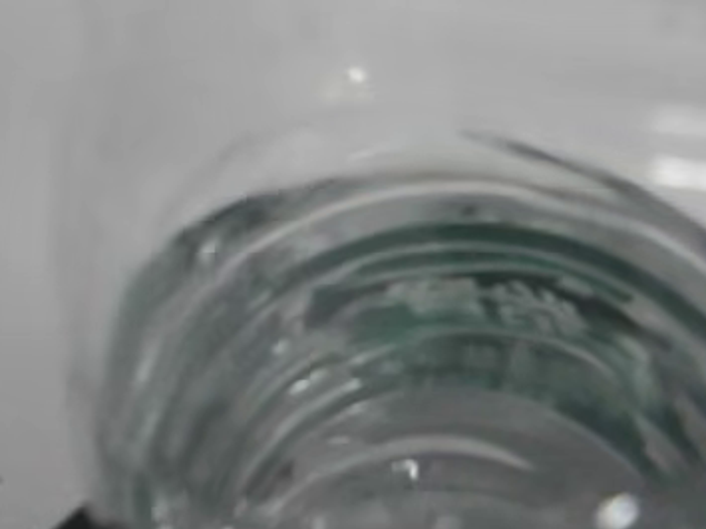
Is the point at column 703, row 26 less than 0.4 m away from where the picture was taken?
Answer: yes
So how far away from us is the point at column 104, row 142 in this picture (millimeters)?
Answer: About 266 mm.
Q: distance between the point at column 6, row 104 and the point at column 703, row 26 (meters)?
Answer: Around 0.218 m, point to point.
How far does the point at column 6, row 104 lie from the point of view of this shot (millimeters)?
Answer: It's roughly 277 mm from the lens.
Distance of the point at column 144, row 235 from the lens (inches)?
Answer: The camera is 9.3 in from the point at column 144, row 235.
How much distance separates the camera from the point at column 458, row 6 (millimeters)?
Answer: Around 319 mm.
